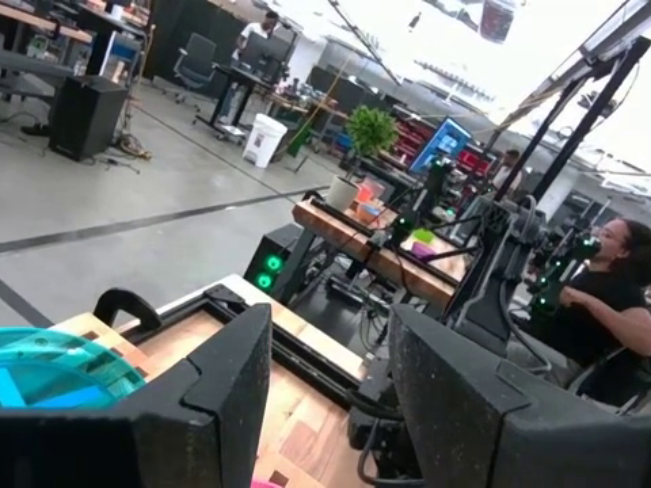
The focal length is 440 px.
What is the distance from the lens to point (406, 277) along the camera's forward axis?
1.714 meters

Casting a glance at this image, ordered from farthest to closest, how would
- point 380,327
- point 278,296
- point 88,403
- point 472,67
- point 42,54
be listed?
point 472,67 > point 42,54 > point 380,327 > point 278,296 > point 88,403

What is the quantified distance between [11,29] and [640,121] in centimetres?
566.8

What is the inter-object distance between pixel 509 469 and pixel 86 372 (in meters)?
0.327

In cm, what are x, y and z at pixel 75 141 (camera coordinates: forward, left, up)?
(321.8, 191.3, 78.3)

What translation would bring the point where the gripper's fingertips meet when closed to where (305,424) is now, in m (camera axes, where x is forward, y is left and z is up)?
(0.533, 0.032, -0.247)

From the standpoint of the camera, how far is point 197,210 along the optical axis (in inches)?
137.58

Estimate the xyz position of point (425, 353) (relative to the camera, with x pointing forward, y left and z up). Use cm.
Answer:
(8.4, -1.9, -2.0)

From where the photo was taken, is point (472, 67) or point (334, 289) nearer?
point (334, 289)

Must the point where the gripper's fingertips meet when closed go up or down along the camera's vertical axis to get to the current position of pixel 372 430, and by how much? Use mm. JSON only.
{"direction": "down", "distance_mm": 197}

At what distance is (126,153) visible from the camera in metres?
3.887

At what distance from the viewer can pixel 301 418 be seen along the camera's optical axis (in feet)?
2.130

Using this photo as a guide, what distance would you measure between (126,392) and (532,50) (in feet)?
17.963

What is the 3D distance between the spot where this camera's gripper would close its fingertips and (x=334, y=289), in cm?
276.7

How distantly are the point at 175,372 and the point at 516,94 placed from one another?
5.572 metres

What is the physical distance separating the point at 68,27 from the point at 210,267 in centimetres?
227.1

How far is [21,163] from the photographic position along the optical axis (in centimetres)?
276.8

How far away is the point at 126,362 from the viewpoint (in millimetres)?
332

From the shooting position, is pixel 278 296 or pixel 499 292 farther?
pixel 278 296

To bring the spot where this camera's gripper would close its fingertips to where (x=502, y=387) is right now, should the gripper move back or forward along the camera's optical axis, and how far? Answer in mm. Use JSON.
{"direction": "back", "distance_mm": 43}

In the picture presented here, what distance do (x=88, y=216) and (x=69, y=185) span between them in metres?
0.425

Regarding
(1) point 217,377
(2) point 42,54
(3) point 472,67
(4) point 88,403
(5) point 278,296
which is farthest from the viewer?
(3) point 472,67

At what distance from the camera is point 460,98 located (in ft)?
16.844

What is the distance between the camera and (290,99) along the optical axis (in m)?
5.502

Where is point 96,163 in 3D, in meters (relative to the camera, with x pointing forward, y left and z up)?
(3.386, 1.830, 0.646)

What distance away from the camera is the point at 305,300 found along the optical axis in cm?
272.8
